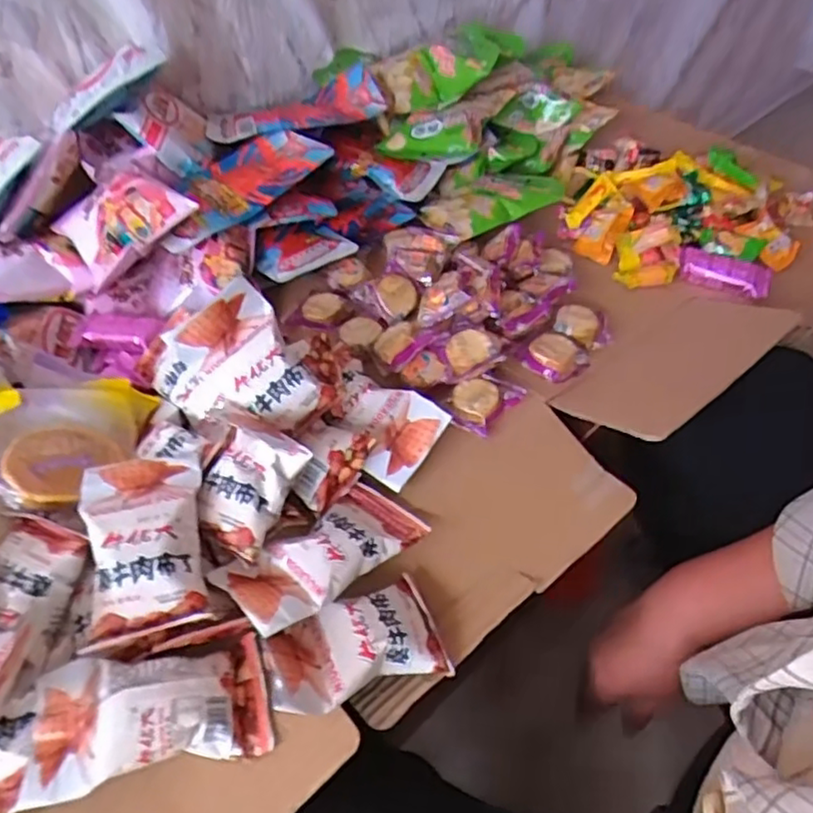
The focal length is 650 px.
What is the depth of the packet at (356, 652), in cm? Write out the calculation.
Edge pixels: (268, 677), (434, 624)
Actual size ~ 11.5 cm
Size in pixels = sqrt((434 - 268)**2 + (677 - 624)**2) = 174 px
Distance = focal length * actual size / size in pixels = 650 * 11.5 / 174 = 43.0 cm
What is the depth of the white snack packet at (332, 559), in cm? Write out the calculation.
Edge pixels: (238, 607), (403, 509)
Actual size ~ 13.7 cm
Size in pixels = sqrt((403 - 238)**2 + (607 - 509)**2) = 192 px
Distance = focal length * actual size / size in pixels = 650 * 13.7 / 192 = 46.4 cm
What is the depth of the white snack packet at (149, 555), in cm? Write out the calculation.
Edge pixels: (137, 457), (142, 636)
Actual size ~ 12.0 cm
Size in pixels = sqrt((142 - 137)**2 + (636 - 457)**2) = 179 px
Distance = focal length * actual size / size in pixels = 650 * 12.0 / 179 = 43.6 cm
